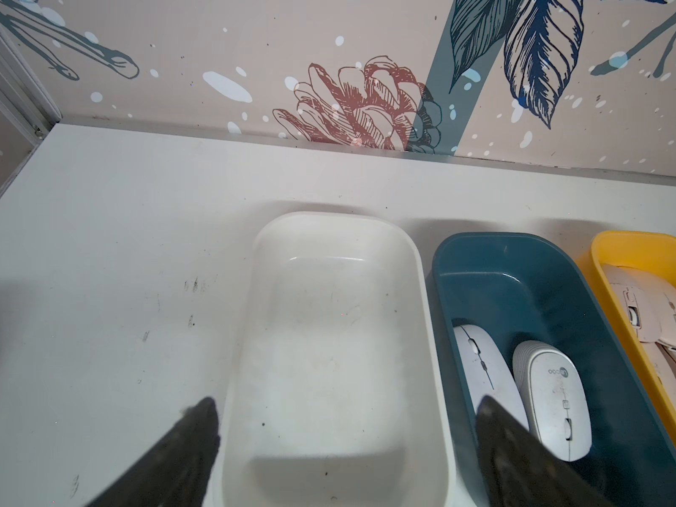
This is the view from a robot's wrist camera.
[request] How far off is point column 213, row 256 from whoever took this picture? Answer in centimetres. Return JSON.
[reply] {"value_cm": 32.8}
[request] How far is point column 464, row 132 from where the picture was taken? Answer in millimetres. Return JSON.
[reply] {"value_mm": 460}
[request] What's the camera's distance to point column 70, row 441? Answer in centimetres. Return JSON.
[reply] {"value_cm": 23.6}
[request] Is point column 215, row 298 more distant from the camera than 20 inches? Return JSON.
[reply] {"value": false}
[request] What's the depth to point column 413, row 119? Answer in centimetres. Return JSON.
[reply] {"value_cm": 44.4}
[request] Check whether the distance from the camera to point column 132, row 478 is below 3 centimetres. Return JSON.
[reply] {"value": false}
